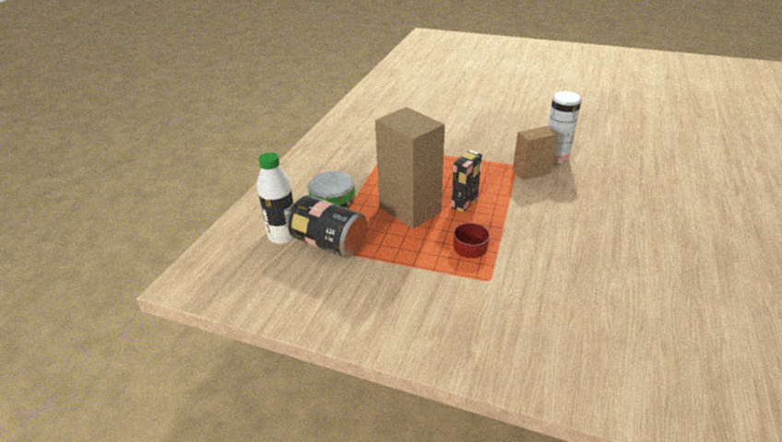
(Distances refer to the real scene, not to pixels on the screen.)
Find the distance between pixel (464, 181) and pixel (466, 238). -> about 4 inches
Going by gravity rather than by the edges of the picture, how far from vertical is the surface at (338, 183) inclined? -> about 90°
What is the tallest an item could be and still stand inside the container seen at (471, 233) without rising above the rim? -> about 1 inch
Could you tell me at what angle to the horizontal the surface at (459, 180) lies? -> about 90°
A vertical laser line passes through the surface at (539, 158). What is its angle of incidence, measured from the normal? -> about 90°
